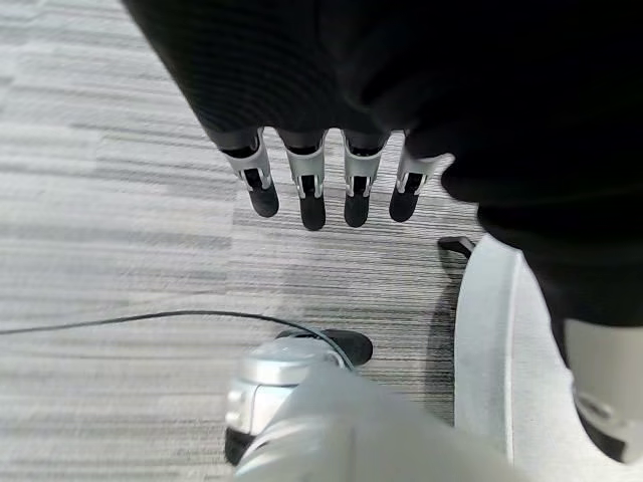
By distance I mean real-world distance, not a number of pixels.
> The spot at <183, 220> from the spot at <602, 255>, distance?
Somewhere around 59.9 cm.
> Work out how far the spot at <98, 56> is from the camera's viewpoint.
It's roughly 60.3 cm from the lens.
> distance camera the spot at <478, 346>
It's roughly 39.2 cm from the lens.
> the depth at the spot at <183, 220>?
Looks like 56.6 cm.
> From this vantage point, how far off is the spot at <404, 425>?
Its depth is about 17.8 cm.
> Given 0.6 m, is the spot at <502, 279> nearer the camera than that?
yes
